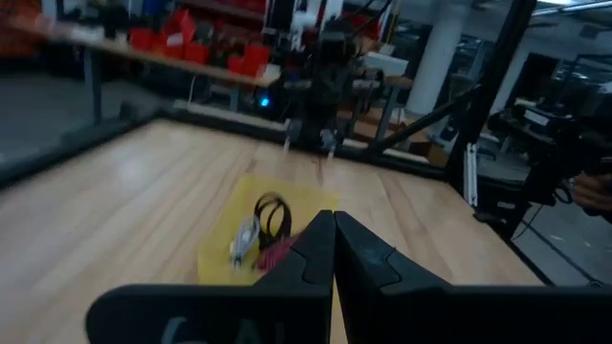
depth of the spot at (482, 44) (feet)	15
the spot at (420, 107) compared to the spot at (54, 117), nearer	spot at (54, 117)
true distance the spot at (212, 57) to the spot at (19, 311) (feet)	8
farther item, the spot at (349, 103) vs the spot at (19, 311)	spot at (349, 103)
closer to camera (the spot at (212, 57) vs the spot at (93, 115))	spot at (212, 57)
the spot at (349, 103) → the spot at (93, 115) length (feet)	10
